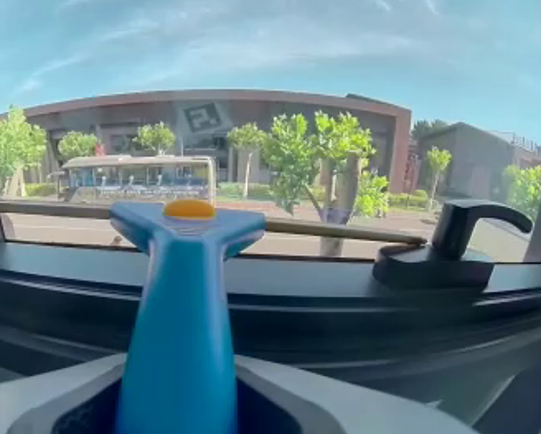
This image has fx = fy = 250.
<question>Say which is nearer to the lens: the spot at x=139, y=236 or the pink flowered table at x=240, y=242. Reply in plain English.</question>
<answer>I can't answer that: there isn't a pink flowered table in the photo.</answer>
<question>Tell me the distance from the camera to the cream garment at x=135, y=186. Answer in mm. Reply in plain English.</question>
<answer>I don't see any cream garment in this image.</answer>
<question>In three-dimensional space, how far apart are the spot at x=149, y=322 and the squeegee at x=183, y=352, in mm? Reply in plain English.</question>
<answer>As the crow flies, the spot at x=149, y=322 to the squeegee at x=183, y=352 is 16 mm.</answer>
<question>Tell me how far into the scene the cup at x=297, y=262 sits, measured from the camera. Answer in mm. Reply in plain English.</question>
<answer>This photo doesn't show any cup.</answer>
